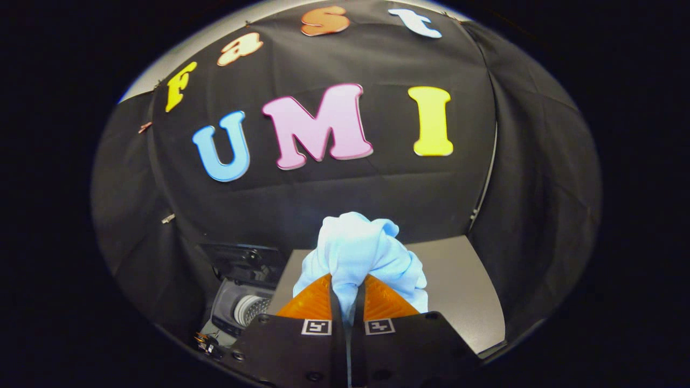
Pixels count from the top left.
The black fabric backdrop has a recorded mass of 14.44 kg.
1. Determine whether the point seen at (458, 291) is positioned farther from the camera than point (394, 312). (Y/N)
Y.
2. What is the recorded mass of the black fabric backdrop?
The recorded mass of the black fabric backdrop is 14.44 kg.
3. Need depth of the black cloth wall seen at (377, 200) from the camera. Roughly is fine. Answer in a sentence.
From where the picture was taken, the black cloth wall seen at (377, 200) is about 27 in away.
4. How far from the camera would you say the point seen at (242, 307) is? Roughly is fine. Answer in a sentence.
Looking through the camera, the point seen at (242, 307) is about 17 in away.
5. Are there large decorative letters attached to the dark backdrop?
Yes, large decorative letters are attached to the dark backdrop.
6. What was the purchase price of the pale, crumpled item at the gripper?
The photo cannot tell.
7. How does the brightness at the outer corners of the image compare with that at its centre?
The outer corners are almost completely black, whereas the centre is well lit.
